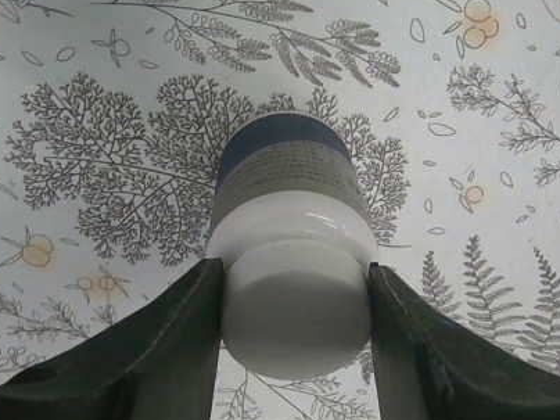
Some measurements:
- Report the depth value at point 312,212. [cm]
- About 14.1 cm
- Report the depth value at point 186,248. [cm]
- About 22.6 cm
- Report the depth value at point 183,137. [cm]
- About 20.9 cm
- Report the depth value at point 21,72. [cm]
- About 19.8 cm
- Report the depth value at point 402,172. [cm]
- About 21.5 cm
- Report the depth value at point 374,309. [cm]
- About 13.1 cm
